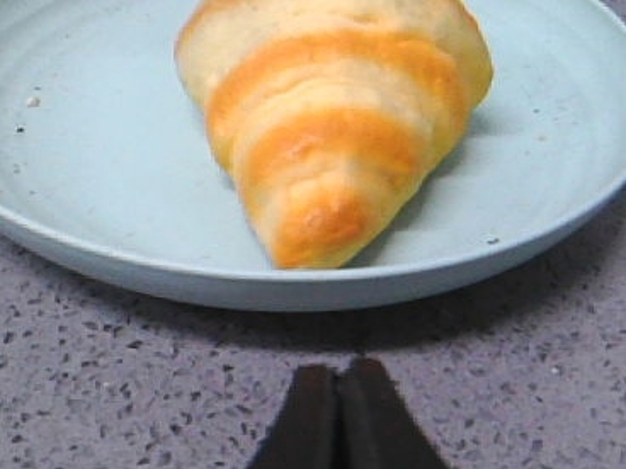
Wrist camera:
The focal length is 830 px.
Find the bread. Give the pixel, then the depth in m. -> <332, 90>, 0.191 m
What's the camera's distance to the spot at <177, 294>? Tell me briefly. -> Maybe 0.169 m.
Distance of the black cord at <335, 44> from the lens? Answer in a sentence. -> No black cord in view, so I can't say.
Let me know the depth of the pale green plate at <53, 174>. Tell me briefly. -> Looks like 0.217 m.
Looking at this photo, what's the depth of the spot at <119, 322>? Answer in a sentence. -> It's roughly 0.183 m from the lens.
